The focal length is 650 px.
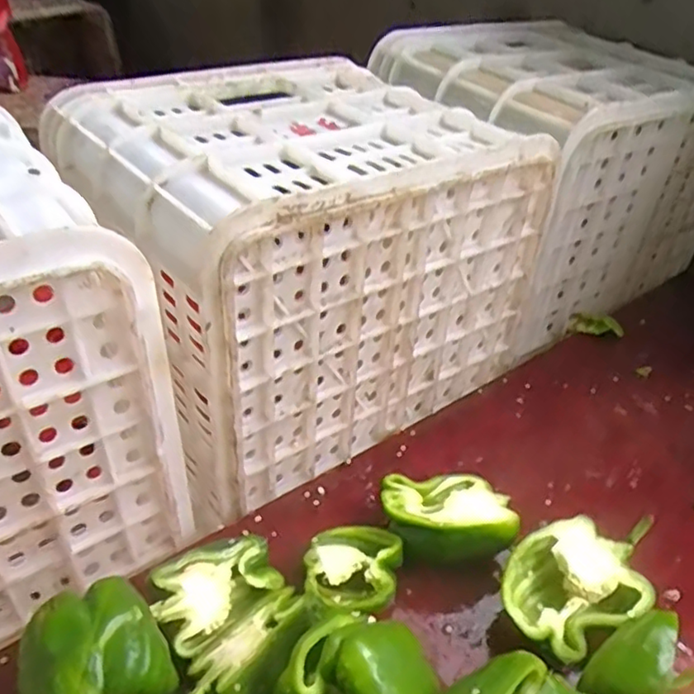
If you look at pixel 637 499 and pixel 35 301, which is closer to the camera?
pixel 35 301

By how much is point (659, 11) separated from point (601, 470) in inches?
24.00

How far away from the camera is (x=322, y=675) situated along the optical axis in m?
0.335

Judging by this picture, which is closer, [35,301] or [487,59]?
[35,301]

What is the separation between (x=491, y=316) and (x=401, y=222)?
0.179m

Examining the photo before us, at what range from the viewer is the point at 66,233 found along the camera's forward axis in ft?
1.084

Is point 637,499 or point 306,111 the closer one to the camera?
point 637,499

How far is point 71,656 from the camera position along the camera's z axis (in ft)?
1.078

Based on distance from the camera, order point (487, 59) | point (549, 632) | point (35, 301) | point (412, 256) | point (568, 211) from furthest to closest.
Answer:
1. point (487, 59)
2. point (568, 211)
3. point (412, 256)
4. point (549, 632)
5. point (35, 301)

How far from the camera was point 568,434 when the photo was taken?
1.845ft

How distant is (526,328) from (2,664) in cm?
53.2

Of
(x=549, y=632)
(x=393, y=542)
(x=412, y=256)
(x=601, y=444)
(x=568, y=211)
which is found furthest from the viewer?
(x=568, y=211)

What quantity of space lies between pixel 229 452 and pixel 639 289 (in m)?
0.583

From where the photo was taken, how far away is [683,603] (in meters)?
0.432

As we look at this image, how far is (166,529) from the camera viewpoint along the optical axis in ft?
1.565

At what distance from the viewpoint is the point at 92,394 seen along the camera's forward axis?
14.96 inches

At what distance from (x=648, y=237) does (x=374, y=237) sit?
45.4cm

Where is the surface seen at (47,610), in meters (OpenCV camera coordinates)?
(-0.161, 0.142, 0.348)

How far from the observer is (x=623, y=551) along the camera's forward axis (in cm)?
41.9

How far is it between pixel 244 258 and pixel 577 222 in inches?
15.05

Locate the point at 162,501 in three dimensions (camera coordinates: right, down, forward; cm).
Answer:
(-13.0, 10.9, 45.3)

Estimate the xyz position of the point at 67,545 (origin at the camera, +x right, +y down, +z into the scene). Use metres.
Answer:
(-0.186, 0.132, 0.430)

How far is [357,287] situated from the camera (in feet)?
1.554
